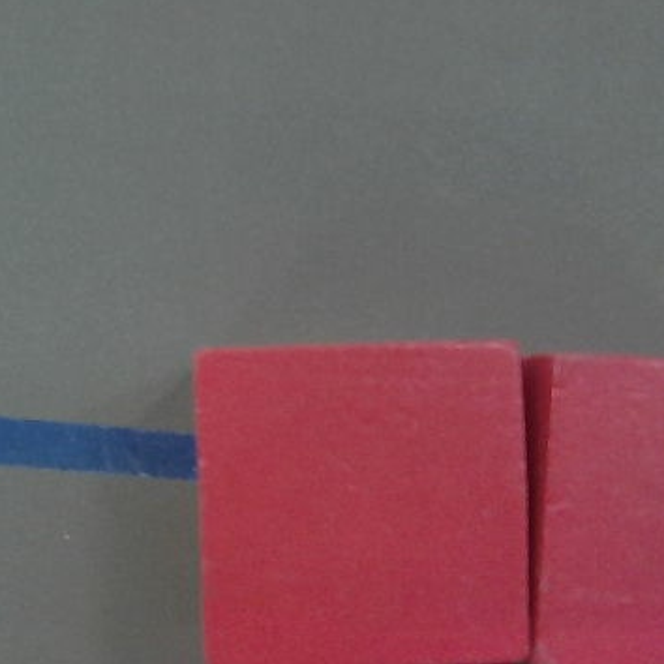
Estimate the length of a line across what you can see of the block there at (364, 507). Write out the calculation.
Real span ≈ 5.0 cm
Opposite edges: (202, 513), (526, 502)
Apparent span = √((526 - 202)² + (513 - 502)²) = 324 px
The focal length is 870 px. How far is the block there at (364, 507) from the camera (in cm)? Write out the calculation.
Depth = focal length · real span / apparent span = 870 · 5.0 / 324 = 13.4 cm
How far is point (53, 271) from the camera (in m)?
0.182
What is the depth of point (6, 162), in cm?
18.2
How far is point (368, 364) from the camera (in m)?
0.134
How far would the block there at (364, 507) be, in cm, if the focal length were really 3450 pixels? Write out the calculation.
Depth = focal length · real span / apparent span = 3450 · 5.0 / 324 = 53.2 cm
